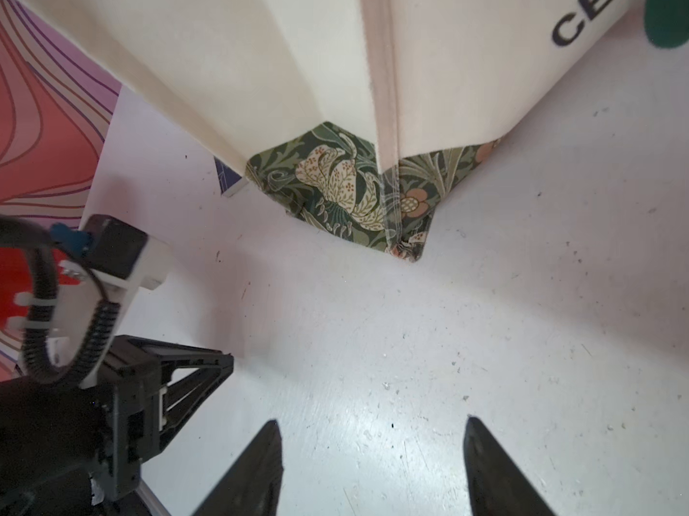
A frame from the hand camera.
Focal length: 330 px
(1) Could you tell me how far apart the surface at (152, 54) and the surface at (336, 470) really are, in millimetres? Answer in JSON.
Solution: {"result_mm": 259}
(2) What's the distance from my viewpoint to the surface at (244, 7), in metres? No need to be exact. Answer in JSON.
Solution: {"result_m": 0.13}
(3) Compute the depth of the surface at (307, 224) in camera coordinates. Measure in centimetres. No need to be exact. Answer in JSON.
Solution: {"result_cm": 30}
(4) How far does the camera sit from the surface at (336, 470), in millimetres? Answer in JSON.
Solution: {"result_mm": 245}
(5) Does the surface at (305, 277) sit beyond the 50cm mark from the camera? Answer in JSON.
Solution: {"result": false}
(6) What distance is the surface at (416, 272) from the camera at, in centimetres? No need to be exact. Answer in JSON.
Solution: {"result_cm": 24}
